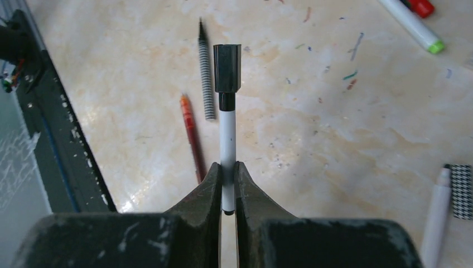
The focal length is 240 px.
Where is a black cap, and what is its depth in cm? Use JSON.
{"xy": [227, 52], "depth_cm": 11.6}
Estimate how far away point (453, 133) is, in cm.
16.6
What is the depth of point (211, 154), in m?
0.258
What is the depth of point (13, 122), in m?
0.474
